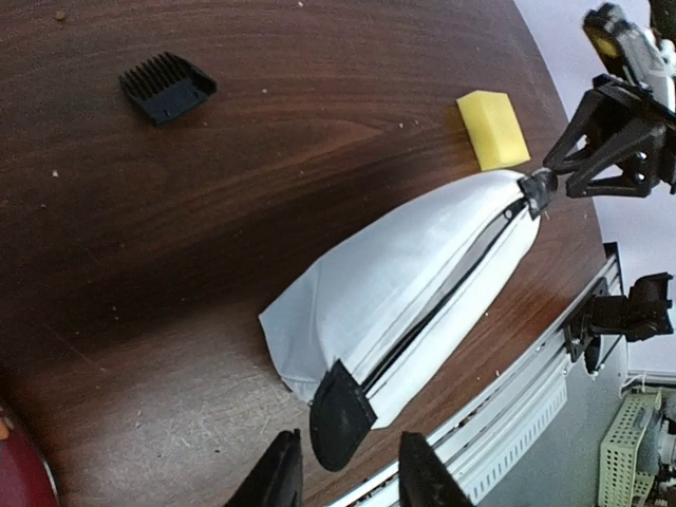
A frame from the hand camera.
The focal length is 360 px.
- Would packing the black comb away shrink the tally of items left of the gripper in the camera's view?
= yes
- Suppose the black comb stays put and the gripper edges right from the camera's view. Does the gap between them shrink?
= no
